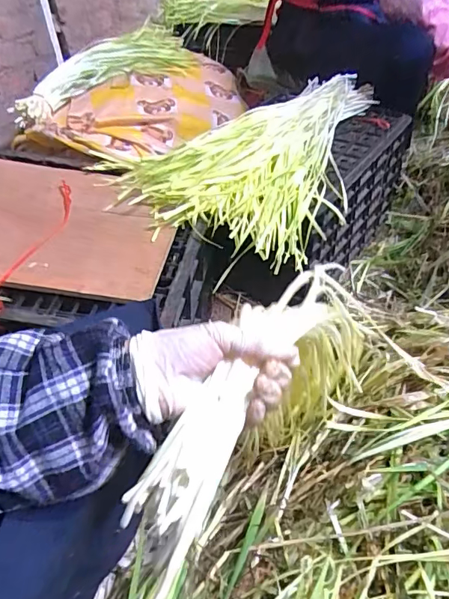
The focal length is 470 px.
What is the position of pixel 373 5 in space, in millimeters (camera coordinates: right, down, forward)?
(385, -755, 1207)

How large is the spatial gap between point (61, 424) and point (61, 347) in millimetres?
52

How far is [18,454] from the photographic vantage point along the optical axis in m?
0.32

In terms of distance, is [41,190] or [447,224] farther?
[447,224]

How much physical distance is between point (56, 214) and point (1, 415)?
494 mm

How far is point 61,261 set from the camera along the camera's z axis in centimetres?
66.4

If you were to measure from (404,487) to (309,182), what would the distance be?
53.2 cm

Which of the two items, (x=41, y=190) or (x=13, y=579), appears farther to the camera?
(x=41, y=190)

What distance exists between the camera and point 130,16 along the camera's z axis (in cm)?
157.4

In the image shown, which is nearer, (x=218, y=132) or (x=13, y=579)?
(x=13, y=579)

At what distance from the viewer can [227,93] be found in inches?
54.04

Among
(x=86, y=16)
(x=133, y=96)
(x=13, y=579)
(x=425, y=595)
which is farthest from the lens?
(x=86, y=16)

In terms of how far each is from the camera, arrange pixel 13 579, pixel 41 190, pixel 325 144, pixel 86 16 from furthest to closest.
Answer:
pixel 86 16, pixel 325 144, pixel 41 190, pixel 13 579

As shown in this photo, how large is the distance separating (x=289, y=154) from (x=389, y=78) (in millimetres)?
437

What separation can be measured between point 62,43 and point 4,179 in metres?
0.82

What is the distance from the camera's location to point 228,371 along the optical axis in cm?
34.1

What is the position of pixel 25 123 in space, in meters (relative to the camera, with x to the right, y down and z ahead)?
(-0.507, -0.448, 1.204)

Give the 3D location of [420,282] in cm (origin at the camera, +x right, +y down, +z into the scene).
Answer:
(42.1, -3.6, 99.8)

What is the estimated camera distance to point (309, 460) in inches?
23.42

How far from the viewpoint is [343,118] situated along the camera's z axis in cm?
106.7

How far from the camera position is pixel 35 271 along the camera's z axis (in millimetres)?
653

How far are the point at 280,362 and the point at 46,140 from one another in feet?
3.52

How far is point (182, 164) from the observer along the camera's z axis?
0.76 m
